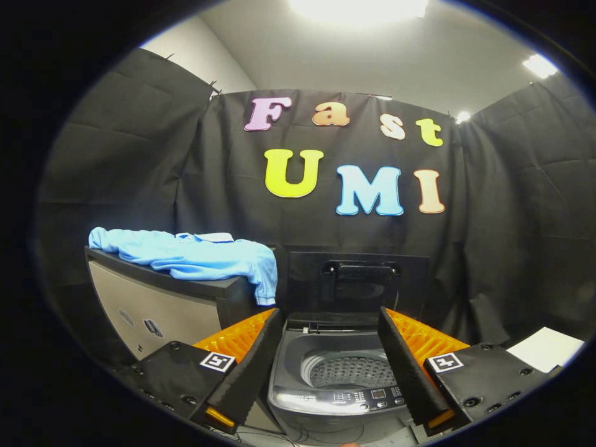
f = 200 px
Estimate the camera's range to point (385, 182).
About 1.005 m.
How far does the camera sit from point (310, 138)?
It's roughly 1.095 m from the lens.
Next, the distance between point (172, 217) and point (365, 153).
It's about 1.142 m.
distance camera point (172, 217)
0.961 m, roughly.
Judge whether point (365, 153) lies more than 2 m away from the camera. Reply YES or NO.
NO
